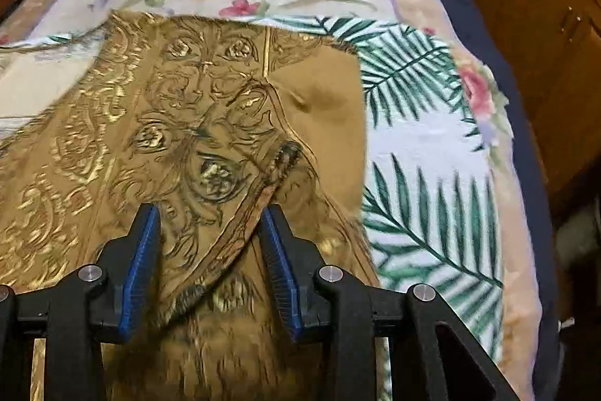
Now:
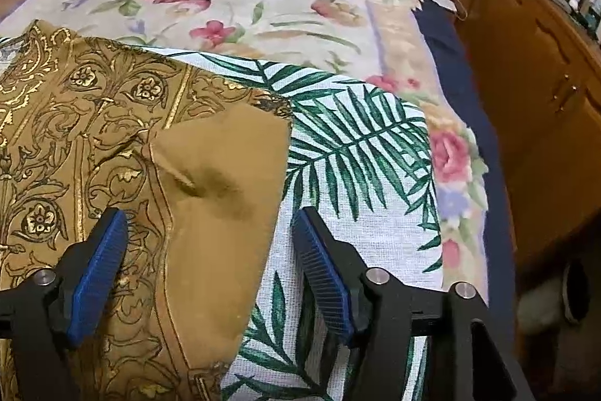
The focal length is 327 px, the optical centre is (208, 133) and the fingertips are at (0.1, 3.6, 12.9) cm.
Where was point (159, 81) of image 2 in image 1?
[246, 42]
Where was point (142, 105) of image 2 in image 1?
[239, 62]
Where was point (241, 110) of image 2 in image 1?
[324, 51]
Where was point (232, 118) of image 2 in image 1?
[320, 57]
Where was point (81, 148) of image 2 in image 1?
[201, 101]
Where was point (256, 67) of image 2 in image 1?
[316, 23]
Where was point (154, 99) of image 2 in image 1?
[247, 56]
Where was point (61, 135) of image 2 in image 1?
[177, 96]
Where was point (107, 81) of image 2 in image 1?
[200, 49]
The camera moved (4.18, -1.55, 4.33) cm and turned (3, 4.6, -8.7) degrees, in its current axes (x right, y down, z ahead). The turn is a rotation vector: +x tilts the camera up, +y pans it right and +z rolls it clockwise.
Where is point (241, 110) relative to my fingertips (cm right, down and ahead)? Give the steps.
Match in image 1: (324, 51)
Lens distortion: too large to triangulate
Depth by eye ≈ 13.7 cm
Right of the camera = (x - centre x) * depth / focal length = (241 - 208) * 13.7 / 327 = 1.4 cm
Down from the camera = (y - centre y) * depth / focal length = (110 - 133) * 13.7 / 327 = -1.0 cm
Offset = (right, down, depth) - fingertips = (1.4, -1.0, 13.7) - (0.1, 3.6, 12.9) = (1.3, -4.6, 0.8) cm
Between the fingers? no
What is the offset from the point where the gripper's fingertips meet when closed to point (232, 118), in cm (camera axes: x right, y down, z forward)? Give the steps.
Match in image 1: (320, 57)
Lens distortion: too large to triangulate
Depth by eye ≈ 13.4 cm
Right of the camera = (x - centre x) * depth / focal length = (232 - 208) * 13.4 / 327 = 1.0 cm
Down from the camera = (y - centre y) * depth / focal length = (118 - 133) * 13.4 / 327 = -0.6 cm
Offset = (right, down, depth) - fingertips = (1.0, -0.6, 13.4) - (0.1, 3.6, 12.9) = (0.9, -4.2, 0.5) cm
Between the fingers? no
